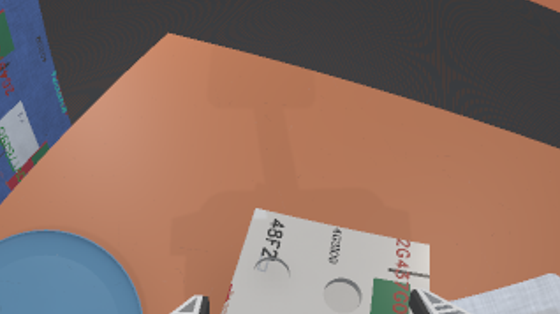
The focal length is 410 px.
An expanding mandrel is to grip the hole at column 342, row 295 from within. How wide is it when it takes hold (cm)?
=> 2 centimetres
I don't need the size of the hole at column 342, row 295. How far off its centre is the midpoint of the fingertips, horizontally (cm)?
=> 4 centimetres
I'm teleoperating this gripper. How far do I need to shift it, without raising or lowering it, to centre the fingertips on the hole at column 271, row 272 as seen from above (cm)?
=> 4 centimetres
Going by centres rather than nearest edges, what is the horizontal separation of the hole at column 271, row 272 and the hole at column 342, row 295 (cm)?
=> 4 centimetres
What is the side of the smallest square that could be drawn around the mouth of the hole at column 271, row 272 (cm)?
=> 2 centimetres
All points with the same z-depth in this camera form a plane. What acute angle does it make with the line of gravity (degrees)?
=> 47°
